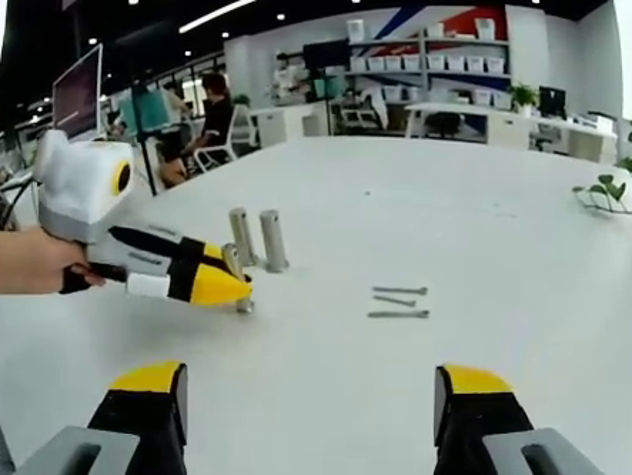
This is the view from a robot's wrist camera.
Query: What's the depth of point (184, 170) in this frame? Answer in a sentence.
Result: The distance from the camera to point (184, 170) comes out to 83.6 inches.
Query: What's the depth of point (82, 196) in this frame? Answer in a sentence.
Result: The distance from the camera to point (82, 196) comes out to 6.0 inches.
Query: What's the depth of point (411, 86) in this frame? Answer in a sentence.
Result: The distance from the camera to point (411, 86) comes out to 179.5 inches.
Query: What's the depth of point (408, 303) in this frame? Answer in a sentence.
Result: The distance from the camera to point (408, 303) comes out to 10.1 inches.
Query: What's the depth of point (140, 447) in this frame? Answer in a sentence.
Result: The distance from the camera to point (140, 447) comes out to 2.9 inches.
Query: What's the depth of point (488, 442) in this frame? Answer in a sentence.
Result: The distance from the camera to point (488, 442) comes out to 2.8 inches.
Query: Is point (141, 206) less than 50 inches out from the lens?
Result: yes
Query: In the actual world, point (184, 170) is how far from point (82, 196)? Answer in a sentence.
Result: The Euclidean distance from point (184, 170) to point (82, 196) measures 86.6 inches.
